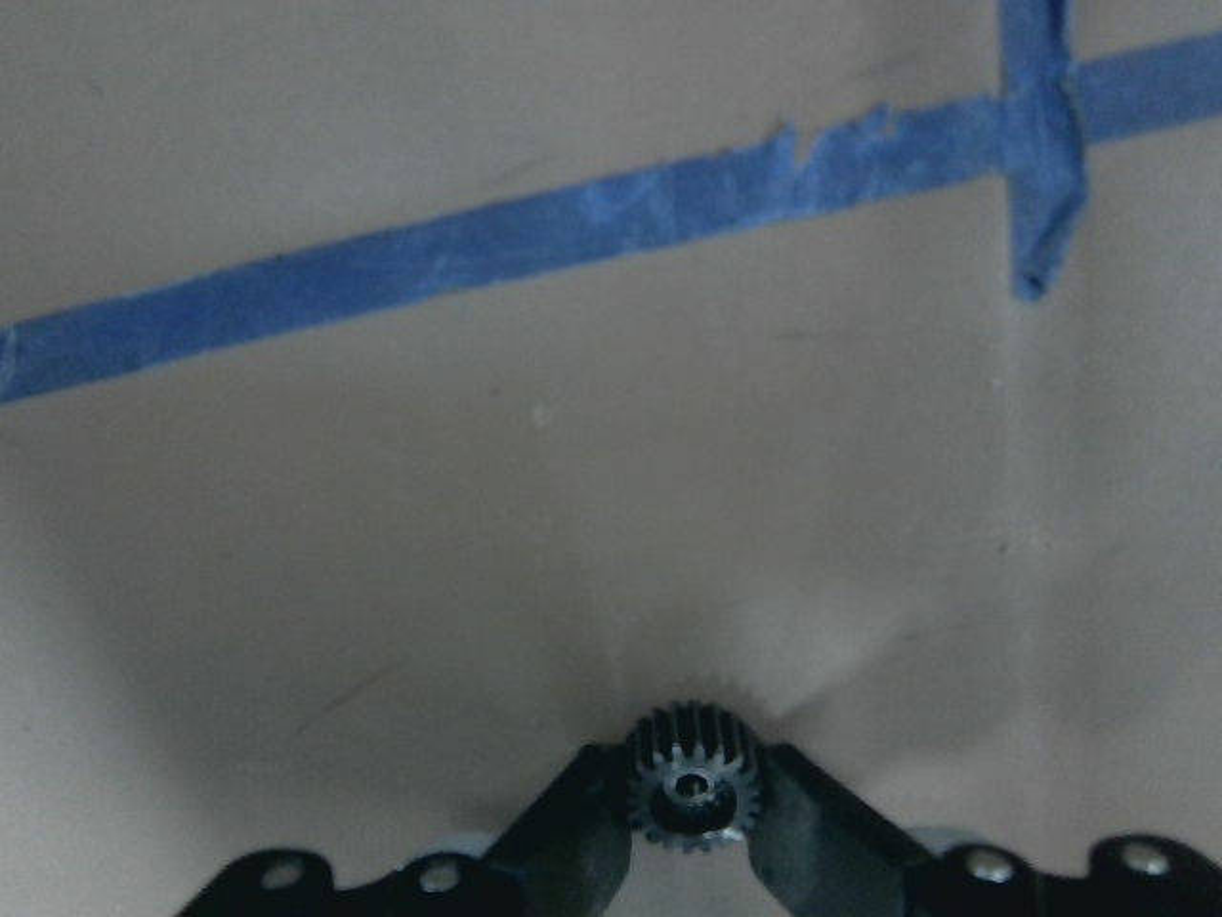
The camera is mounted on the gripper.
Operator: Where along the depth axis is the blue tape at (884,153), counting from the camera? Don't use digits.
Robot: eleven centimetres
